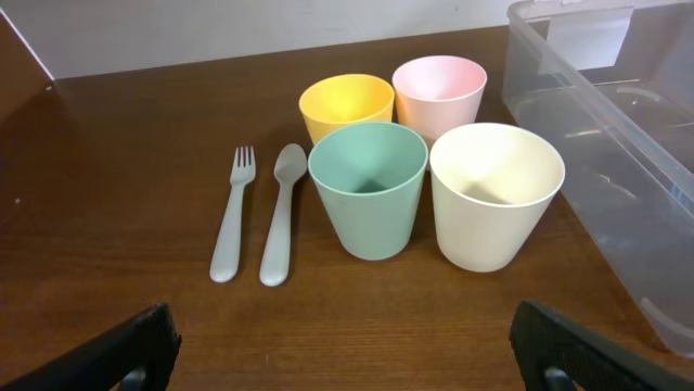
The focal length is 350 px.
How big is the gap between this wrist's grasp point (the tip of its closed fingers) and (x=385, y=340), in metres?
0.149

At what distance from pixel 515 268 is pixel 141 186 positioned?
370mm

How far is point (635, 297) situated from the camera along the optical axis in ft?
0.736

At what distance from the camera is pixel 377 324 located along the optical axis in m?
0.237

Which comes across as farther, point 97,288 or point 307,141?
point 307,141

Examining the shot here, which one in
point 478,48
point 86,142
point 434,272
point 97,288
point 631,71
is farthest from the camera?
point 478,48

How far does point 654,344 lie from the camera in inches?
8.17

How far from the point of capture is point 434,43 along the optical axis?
0.533 meters

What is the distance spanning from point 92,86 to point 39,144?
166 millimetres

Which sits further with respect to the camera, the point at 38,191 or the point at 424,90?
the point at 38,191

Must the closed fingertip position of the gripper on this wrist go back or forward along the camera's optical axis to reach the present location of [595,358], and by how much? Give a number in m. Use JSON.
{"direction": "back", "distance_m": 0.030}

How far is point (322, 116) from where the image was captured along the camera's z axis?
31.4 cm

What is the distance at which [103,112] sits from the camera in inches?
20.09

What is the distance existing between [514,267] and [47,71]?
79.2 cm

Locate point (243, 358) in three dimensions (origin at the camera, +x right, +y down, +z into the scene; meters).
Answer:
(-0.070, 0.107, 0.232)

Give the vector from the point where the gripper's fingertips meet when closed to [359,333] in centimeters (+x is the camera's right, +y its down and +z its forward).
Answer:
(0.8, 5.8, 13.9)

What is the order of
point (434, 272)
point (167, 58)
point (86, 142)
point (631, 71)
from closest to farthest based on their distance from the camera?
point (434, 272)
point (631, 71)
point (86, 142)
point (167, 58)

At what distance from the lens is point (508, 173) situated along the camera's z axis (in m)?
0.247

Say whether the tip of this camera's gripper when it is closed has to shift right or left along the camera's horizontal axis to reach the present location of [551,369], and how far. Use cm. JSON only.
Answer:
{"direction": "right", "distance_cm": 4.8}

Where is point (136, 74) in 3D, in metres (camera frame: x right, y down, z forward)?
(-0.365, -0.209, 0.599)

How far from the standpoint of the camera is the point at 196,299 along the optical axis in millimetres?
269

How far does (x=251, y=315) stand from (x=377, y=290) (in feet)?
0.306

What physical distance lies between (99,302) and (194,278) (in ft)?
0.251

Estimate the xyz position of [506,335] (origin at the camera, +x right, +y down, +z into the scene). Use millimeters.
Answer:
(101, 88, 222)

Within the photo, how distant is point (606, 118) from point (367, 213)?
0.157 meters

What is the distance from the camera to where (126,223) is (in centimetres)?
33.7

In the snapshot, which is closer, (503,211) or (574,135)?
(503,211)
